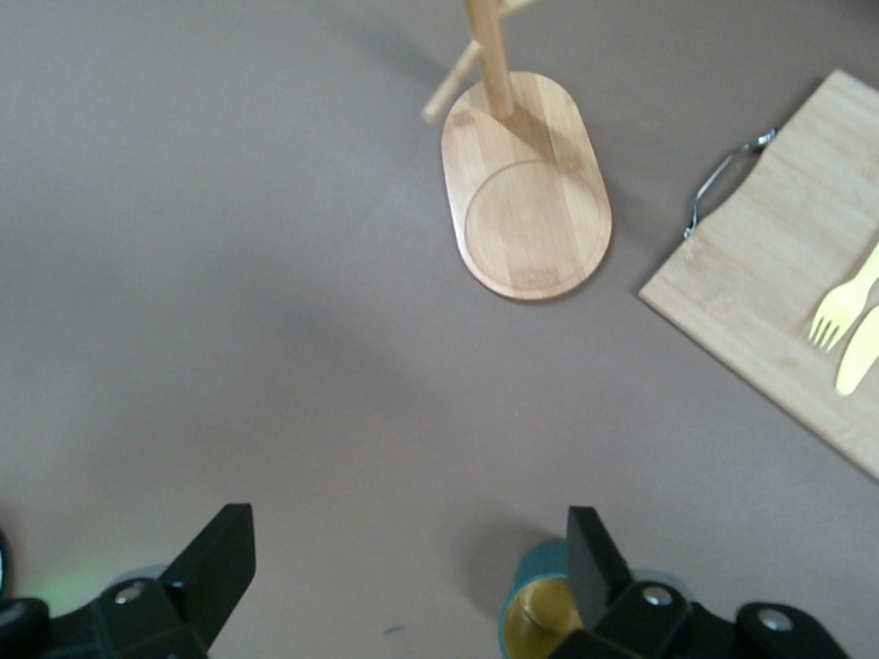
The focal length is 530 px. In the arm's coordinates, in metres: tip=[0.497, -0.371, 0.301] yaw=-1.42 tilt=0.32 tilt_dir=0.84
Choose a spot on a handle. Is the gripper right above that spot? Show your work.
Handle: pixel (761, 143)
Spot straight below the gripper: (507, 459)
Gap right in the picture ≈ 0.224 m
Gap up in the picture ≈ 0.257 m
Picture right, in the arm's axes = (cos(yaw), sin(yaw)) = (cos(-1.42), sin(-1.42)) = (0.150, -0.989)
Picture up, in the arm's axes = (-sin(yaw), cos(yaw)) = (0.989, 0.150)
Move = gap right × picture right + gap up × picture up = 0.224 × (0.150, -0.989) + 0.257 × (0.989, 0.150) = (0.288, -0.183) m
Target = tip + move = (0.497, -0.371) + (0.288, -0.183) = (0.785, -0.554) m
Length of the move = √(0.288² + (-0.183)²) = 0.341 m
Lined up (within 0.02 m)? 0.341 ≥ 0.02, so no
